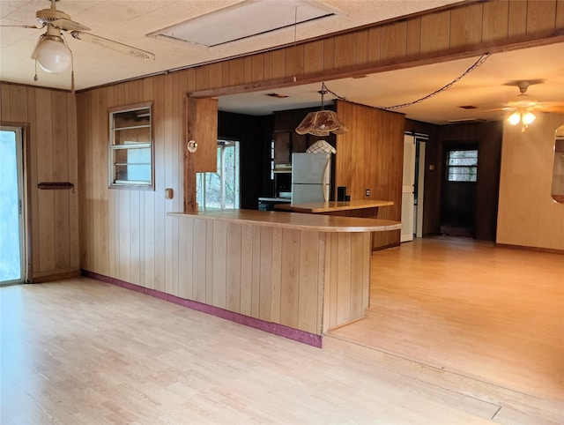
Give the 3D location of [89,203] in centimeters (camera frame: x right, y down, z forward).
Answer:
(-267, -13, 616)

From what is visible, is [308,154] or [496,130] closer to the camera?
[308,154]

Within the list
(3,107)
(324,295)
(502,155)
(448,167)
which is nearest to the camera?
(324,295)

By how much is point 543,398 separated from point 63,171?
5.99 metres

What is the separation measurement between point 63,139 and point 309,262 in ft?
13.8

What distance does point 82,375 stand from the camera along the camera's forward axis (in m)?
3.22

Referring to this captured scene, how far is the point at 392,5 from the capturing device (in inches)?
113

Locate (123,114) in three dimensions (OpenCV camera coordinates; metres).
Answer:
(-2.00, -1.24, 5.63)

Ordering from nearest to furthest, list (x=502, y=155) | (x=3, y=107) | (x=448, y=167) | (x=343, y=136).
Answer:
(x=3, y=107)
(x=343, y=136)
(x=502, y=155)
(x=448, y=167)

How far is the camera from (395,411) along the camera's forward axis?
9.15 ft

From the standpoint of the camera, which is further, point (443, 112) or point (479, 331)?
point (443, 112)

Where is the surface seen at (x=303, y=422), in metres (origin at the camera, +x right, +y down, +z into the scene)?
(0.13, 1.25, 2.64)

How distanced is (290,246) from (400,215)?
196 inches

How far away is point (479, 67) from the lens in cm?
467

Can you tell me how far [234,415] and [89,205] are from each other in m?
4.40

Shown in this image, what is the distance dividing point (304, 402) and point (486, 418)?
1.12 m

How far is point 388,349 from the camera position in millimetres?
3424

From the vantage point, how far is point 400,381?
10.5 ft

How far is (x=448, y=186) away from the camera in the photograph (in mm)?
11141

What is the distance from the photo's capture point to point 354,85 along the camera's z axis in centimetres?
569

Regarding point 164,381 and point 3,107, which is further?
point 3,107

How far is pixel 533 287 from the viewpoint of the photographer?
17.7ft

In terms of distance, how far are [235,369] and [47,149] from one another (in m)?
4.32
